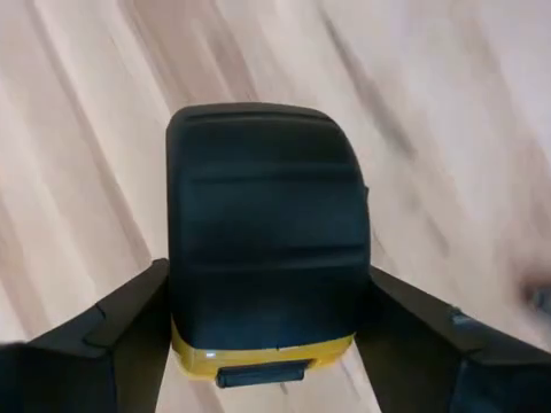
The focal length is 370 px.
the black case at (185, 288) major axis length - 71 mm
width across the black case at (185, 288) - 46 mm
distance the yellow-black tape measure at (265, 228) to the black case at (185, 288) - 22 mm
